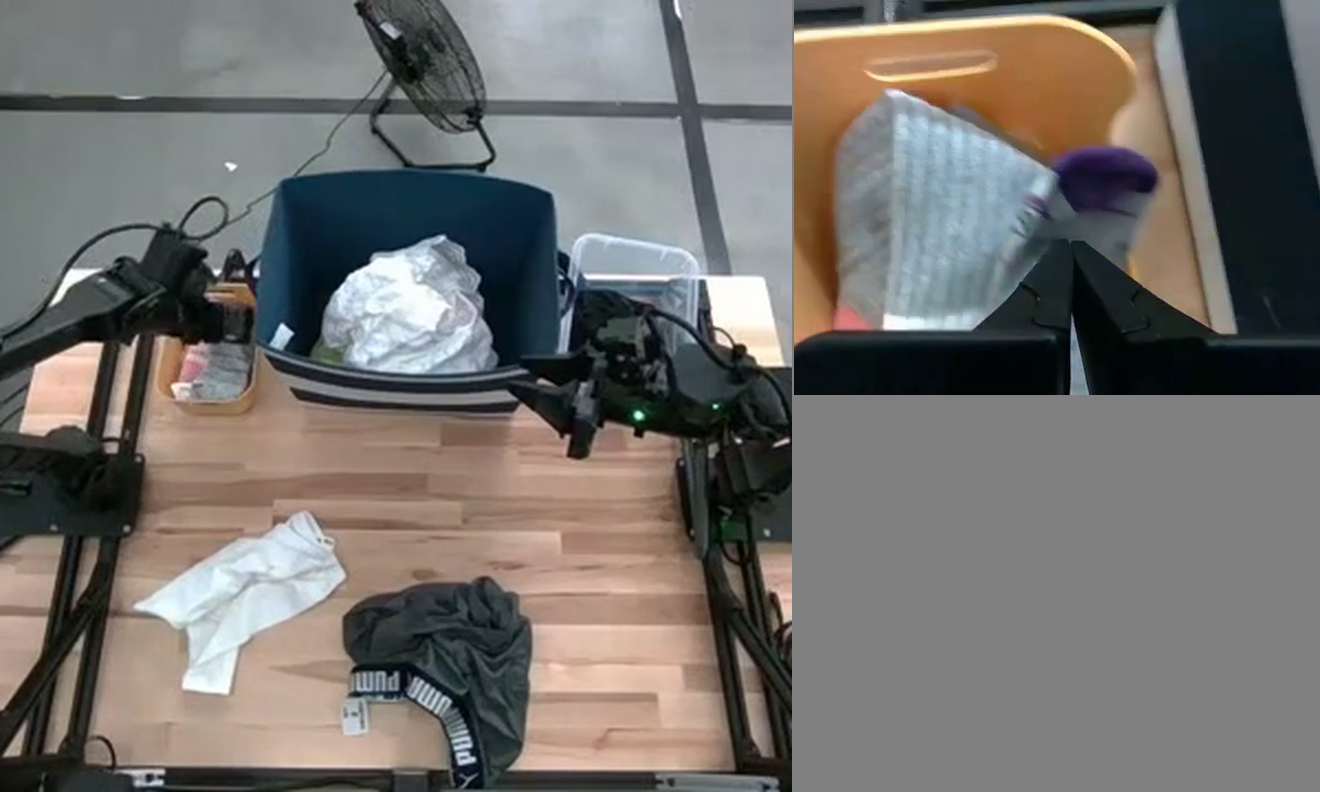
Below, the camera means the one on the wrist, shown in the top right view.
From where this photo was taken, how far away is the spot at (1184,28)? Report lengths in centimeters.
about 20.2 centimeters

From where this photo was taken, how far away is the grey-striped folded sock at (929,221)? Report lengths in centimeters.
about 12.6 centimeters

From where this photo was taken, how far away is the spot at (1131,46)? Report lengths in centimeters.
about 23.7 centimeters

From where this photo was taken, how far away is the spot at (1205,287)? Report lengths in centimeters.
about 23.1 centimeters

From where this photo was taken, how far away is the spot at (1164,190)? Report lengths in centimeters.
about 23.6 centimeters

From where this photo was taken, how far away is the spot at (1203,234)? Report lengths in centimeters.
about 22.6 centimeters

